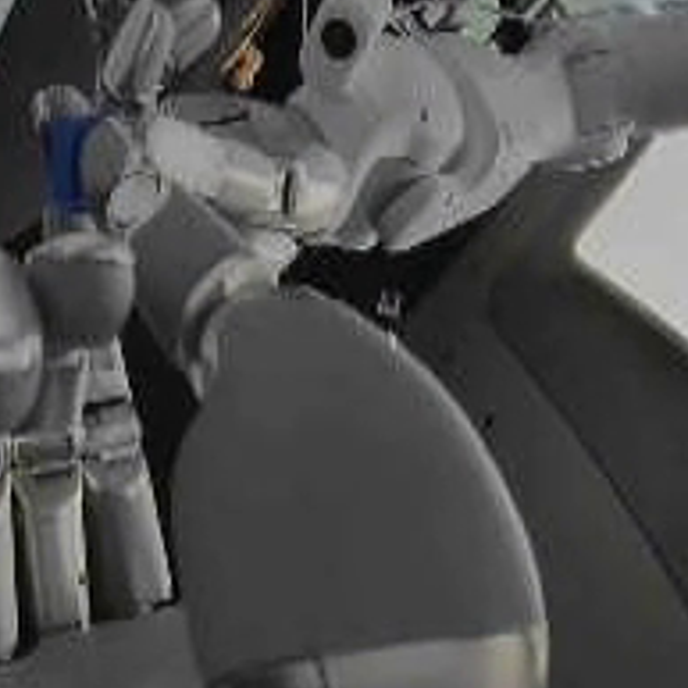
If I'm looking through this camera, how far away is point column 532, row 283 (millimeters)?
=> 2520 millimeters
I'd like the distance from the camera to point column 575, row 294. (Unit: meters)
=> 2.265 meters
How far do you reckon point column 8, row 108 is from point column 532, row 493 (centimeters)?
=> 219.5 centimeters
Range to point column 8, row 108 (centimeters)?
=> 30.7 centimeters
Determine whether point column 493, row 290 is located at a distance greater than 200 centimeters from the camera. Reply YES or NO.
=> YES
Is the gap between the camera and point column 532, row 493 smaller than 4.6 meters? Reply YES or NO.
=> YES
